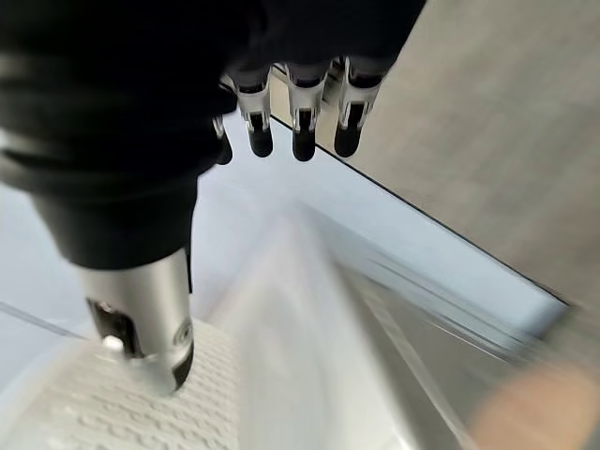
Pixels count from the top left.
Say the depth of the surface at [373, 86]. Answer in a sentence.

The camera is separated from the surface at [373, 86] by 5.4 in.

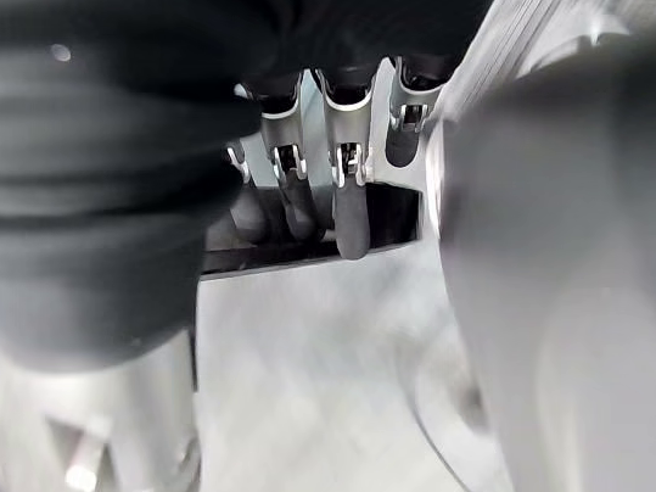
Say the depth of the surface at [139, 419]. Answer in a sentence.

The camera is separated from the surface at [139, 419] by 2.6 in.

